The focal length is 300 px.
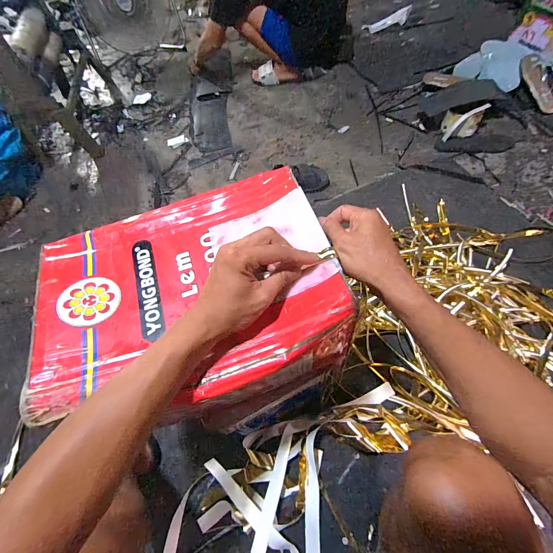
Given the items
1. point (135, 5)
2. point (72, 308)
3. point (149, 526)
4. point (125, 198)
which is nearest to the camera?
point (72, 308)

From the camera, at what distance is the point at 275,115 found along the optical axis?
4.124ft

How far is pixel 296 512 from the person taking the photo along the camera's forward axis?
59.7 centimetres

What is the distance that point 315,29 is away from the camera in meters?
1.320

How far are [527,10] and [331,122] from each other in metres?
0.809

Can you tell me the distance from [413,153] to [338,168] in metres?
0.272

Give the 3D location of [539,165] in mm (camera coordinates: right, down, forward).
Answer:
(844, -355, 947)

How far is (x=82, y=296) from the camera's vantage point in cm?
35.0

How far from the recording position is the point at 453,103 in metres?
1.118

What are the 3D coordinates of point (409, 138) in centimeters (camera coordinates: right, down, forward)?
(49.2, -51.1, 109.5)

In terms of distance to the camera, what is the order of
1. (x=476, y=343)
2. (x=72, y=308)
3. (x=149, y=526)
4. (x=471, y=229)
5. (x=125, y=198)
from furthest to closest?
1. (x=125, y=198)
2. (x=471, y=229)
3. (x=149, y=526)
4. (x=72, y=308)
5. (x=476, y=343)

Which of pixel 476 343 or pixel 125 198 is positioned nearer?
pixel 476 343

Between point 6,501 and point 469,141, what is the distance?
1.373 m

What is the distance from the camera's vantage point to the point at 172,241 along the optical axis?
1.291ft

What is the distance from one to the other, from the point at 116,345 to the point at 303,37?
1567mm

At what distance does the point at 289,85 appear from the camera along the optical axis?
1318mm

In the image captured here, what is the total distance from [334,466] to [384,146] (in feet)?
3.416

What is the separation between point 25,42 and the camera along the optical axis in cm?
102.9

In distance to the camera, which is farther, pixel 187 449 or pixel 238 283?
pixel 187 449

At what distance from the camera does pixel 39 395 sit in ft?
0.930

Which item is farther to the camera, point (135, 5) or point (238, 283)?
point (135, 5)

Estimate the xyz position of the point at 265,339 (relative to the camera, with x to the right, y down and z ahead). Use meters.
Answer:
(-0.013, 0.069, 0.326)

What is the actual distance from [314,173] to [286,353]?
2.720 ft
